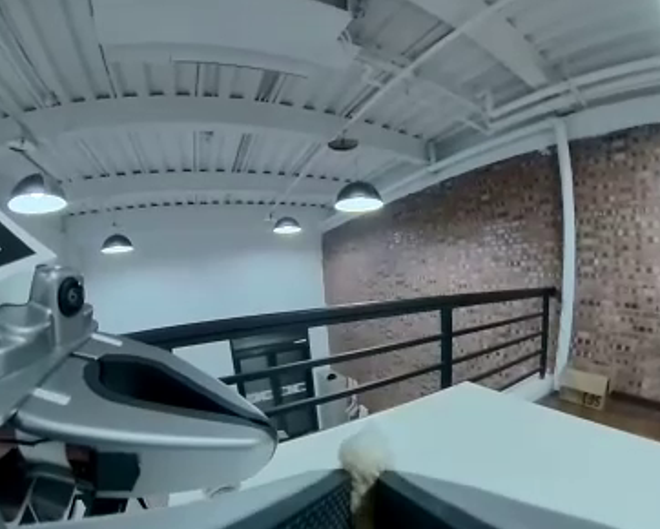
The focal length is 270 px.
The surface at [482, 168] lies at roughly 9.6 ft from the camera.
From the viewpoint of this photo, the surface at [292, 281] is 20.7 ft away.
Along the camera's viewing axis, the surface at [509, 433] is 1.4 ft out.
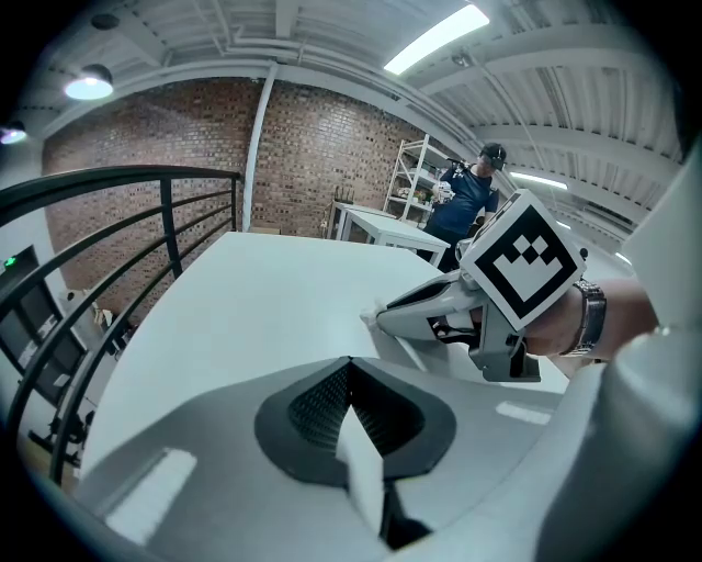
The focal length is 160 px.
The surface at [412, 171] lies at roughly 6.9 ft from the camera.
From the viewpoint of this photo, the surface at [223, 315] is 0.5 ft away.
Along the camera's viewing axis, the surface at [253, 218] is 7.1 ft out.
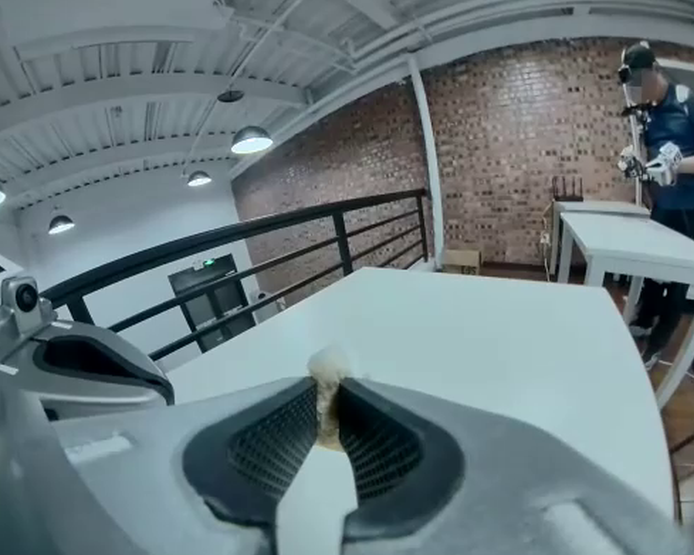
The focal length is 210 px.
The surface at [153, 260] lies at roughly 2.0 ft from the camera.
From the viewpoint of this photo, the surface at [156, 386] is 0.3 ft away.
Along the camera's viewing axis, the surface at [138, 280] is 12.1 ft out.
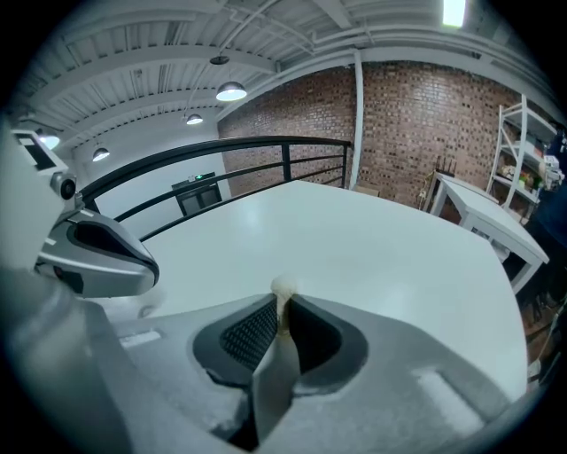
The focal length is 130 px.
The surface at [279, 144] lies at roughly 3.3 ft from the camera.
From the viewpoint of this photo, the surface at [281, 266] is 0.5 ft away.
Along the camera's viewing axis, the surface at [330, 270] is 0.5 ft out.
